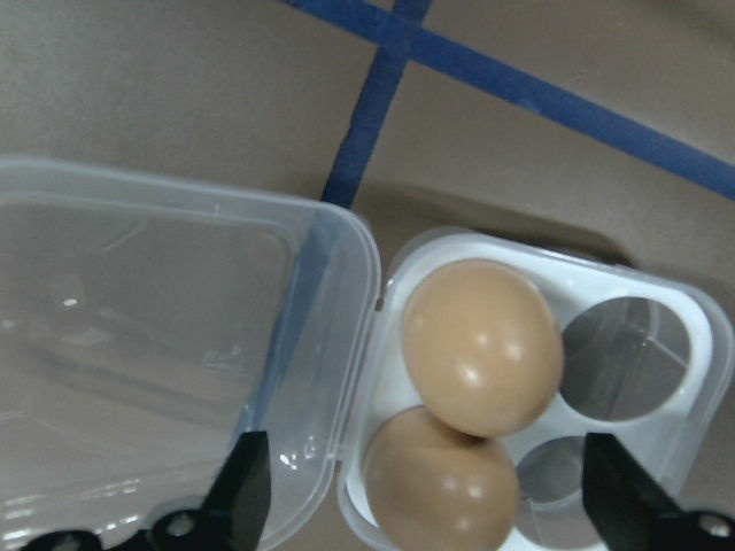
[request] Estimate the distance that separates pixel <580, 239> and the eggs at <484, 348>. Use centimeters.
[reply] roughly 7.5 centimeters
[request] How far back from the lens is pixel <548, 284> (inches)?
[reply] roughly 5.7 inches
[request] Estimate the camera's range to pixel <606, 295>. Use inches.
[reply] roughly 5.8 inches
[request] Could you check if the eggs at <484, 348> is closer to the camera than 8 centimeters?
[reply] no
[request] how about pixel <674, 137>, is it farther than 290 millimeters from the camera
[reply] no
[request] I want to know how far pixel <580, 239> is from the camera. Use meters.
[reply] roughly 0.179 meters
